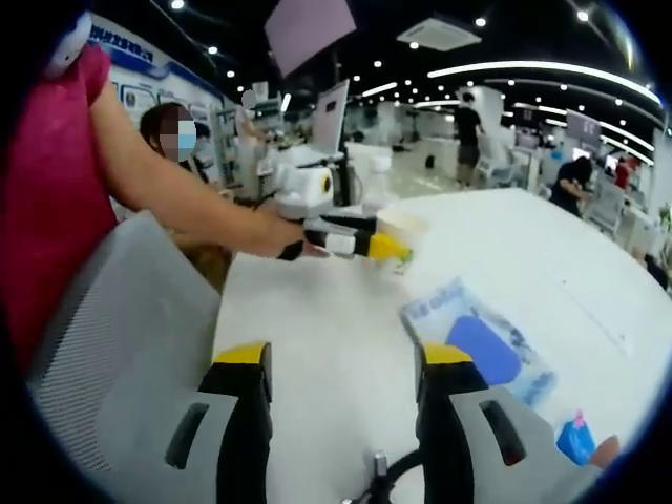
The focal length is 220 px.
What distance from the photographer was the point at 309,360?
0.228m

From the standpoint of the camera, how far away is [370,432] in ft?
0.493

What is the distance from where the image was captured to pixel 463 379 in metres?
0.066

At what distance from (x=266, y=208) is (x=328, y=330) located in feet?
0.600

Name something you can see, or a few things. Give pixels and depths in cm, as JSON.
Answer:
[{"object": "bag", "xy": [478, 347], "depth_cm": 20.3}]

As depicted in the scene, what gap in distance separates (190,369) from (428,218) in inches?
22.81

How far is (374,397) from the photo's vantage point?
7.20 inches

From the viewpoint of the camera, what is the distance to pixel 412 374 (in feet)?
0.659

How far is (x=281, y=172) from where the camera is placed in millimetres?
264

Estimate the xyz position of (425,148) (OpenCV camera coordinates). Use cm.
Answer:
(190.4, -222.4, 440.3)

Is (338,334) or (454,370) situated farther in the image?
(338,334)

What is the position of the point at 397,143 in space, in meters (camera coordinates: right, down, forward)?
(1.296, -2.393, 4.610)

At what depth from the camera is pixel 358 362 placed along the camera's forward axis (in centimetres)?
22.3

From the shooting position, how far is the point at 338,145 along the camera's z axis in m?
0.629

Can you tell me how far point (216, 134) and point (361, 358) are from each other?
4.834m

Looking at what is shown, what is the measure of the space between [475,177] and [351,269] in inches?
131.36

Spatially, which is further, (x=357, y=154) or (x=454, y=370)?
(x=357, y=154)

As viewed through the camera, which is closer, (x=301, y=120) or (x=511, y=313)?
(x=511, y=313)
